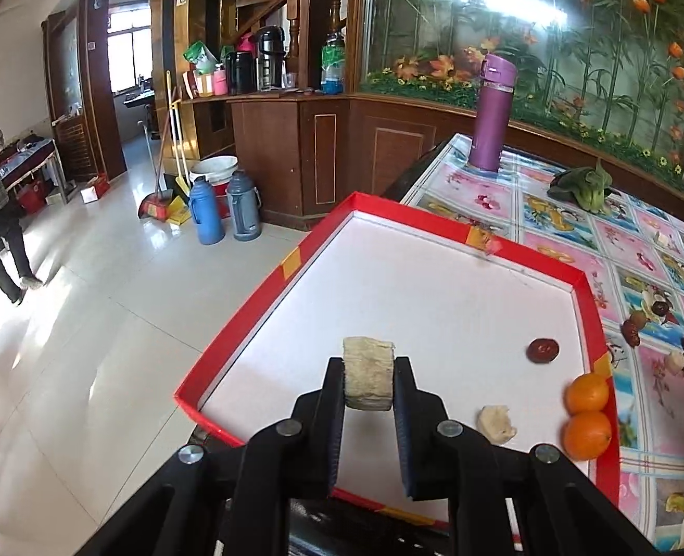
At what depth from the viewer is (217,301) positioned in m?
1.342

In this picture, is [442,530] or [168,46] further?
[168,46]

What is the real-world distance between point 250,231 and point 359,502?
5.423ft

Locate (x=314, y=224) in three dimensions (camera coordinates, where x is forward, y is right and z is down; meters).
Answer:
(1.744, -0.152, -0.296)

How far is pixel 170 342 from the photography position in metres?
1.154

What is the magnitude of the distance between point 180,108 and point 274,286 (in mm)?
1970

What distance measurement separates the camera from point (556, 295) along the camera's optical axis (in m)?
0.270

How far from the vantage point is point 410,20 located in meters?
1.072

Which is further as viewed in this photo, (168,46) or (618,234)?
(168,46)

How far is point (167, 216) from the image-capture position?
1872 millimetres

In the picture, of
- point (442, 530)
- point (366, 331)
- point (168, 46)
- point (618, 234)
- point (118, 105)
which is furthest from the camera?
point (118, 105)

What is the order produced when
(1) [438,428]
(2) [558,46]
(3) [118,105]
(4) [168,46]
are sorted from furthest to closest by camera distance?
(3) [118,105], (4) [168,46], (2) [558,46], (1) [438,428]

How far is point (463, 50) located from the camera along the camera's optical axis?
105.0cm

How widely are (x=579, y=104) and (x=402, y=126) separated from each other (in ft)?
2.794

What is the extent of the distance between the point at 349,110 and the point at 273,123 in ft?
1.206

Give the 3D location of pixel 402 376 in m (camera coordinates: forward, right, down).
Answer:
(0.102, 0.020, 0.033)

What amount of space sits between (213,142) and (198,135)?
0.457ft

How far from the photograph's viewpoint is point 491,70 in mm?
426

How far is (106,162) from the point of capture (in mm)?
2564

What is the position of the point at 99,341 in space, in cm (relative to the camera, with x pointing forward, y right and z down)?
(111.6, -109.8, 27.2)

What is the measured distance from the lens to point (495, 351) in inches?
8.48

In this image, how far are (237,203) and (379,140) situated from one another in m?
0.769
